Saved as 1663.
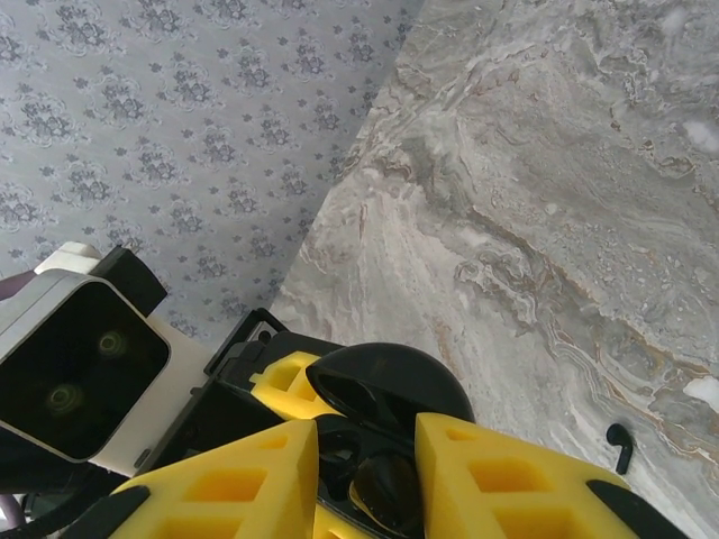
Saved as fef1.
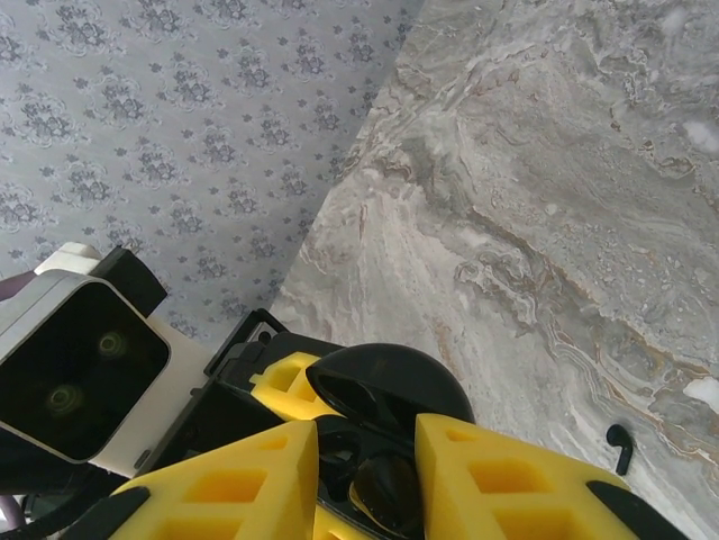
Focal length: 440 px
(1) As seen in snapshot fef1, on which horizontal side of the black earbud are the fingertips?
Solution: Left.
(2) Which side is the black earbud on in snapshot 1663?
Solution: Right.
